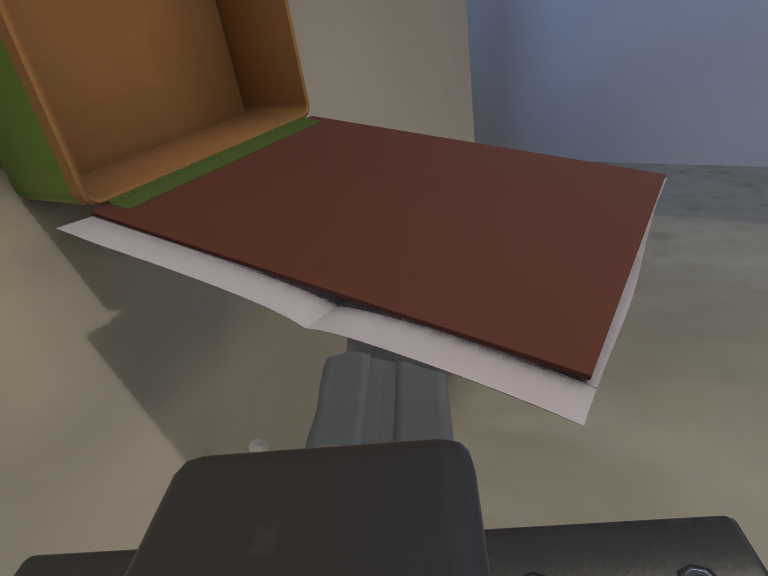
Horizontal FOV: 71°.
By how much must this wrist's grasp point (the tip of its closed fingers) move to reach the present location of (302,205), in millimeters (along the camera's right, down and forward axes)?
(-30, -40, 22)

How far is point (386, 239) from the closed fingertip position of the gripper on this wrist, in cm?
2.7

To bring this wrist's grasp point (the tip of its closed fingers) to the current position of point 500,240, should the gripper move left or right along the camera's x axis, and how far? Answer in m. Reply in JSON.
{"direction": "right", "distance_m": 0.031}

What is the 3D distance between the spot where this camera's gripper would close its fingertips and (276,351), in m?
0.194

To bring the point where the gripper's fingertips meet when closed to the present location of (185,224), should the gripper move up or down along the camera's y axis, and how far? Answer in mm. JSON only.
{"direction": "up", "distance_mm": 33}

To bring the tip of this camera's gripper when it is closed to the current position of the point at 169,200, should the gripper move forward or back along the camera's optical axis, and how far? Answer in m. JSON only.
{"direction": "forward", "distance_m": 0.027}

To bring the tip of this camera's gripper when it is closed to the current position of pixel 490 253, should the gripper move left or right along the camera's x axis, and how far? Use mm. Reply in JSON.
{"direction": "right", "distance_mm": 27}

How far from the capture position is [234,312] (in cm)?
30.2

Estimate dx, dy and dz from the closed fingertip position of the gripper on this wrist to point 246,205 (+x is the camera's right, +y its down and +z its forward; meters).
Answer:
(-0.049, -0.040, 0.023)

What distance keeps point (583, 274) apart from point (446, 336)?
4.4 centimetres

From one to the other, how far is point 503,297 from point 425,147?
0.111m

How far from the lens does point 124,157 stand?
231mm

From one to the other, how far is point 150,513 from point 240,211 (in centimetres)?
18.2

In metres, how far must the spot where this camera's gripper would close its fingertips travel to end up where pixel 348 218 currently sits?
0.040

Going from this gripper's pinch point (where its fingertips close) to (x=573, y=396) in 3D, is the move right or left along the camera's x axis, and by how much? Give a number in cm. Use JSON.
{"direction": "right", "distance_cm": 3.5}

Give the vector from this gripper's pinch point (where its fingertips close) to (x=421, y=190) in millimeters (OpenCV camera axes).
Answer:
(10, -47, 31)

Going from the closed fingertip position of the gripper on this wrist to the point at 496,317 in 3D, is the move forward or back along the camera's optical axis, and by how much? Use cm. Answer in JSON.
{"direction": "back", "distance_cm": 3.1}

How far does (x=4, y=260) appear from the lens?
0.199 meters

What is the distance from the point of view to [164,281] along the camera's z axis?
0.260 m

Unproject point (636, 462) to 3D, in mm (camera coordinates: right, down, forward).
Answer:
(208, 144, 444)
